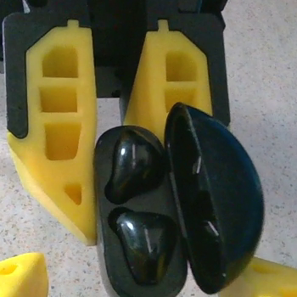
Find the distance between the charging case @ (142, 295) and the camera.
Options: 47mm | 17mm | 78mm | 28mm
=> 78mm
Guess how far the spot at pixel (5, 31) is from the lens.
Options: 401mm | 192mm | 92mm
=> 92mm
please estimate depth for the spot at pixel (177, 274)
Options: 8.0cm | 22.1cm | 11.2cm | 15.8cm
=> 8.0cm
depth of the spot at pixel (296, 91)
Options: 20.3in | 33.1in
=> 20.3in
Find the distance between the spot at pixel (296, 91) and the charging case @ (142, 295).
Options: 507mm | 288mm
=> 507mm
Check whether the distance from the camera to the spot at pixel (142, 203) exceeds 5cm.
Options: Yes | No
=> Yes
